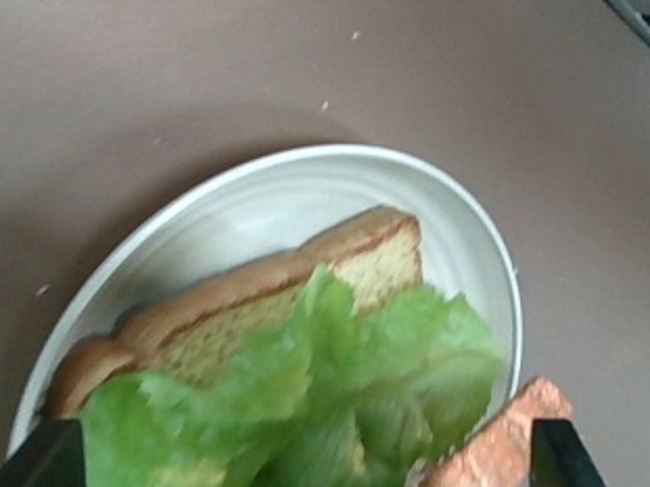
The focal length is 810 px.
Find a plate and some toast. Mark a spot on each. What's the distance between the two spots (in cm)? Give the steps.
Plate: at (262, 207), depth ≈ 27.8 cm
Toast: at (189, 335), depth ≈ 24.8 cm
Difference in the image plane ≈ 4.1 cm
Depth difference = 27.8 - 24.8 = 3.0 cm
Straight-line distance = √(difference in the image plane² + depth difference²) = √(4.1² + 3.0²) = 5.1 cm
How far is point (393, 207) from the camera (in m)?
0.304
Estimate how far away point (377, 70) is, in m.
0.299
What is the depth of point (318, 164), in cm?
27.5
